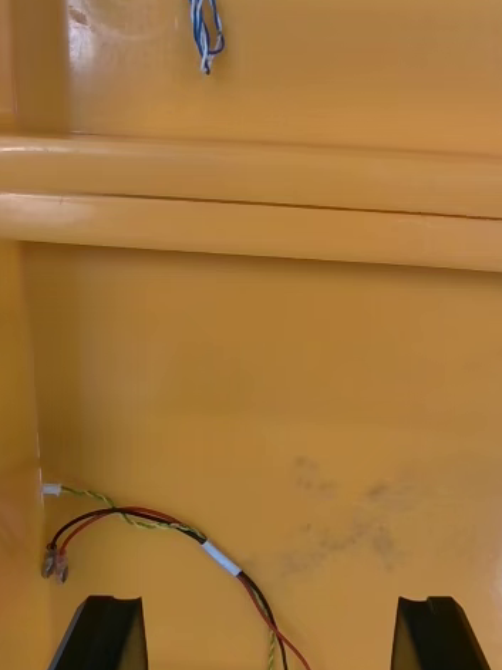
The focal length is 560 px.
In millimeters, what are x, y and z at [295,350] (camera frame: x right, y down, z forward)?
(19, 7, 243)

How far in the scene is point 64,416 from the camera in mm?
264

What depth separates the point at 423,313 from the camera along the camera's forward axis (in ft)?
0.765

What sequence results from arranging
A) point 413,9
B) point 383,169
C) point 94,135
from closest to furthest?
point 383,169
point 413,9
point 94,135

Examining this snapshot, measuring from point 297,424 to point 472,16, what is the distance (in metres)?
0.175

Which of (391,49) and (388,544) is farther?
(388,544)

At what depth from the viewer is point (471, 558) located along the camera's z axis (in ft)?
0.861

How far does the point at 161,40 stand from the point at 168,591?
0.831 feet

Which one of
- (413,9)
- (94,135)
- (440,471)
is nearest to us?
(413,9)

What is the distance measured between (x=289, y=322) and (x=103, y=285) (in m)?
0.082

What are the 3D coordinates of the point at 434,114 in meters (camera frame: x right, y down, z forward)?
(0.070, -0.084, 0.211)

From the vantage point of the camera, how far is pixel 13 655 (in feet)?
0.870

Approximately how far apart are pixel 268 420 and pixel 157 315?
0.068 m

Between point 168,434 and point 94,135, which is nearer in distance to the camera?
point 94,135

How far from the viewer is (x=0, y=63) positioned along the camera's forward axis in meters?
0.218

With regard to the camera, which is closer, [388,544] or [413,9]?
[413,9]

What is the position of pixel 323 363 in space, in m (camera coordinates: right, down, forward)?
(0.032, 0.012, 0.244)

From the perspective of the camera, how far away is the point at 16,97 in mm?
226

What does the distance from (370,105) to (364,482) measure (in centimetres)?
16.2

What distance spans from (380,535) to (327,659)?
81 millimetres

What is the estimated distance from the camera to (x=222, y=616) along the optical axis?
0.287 m

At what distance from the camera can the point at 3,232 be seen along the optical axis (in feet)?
0.577

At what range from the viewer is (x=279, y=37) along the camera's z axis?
21.0cm
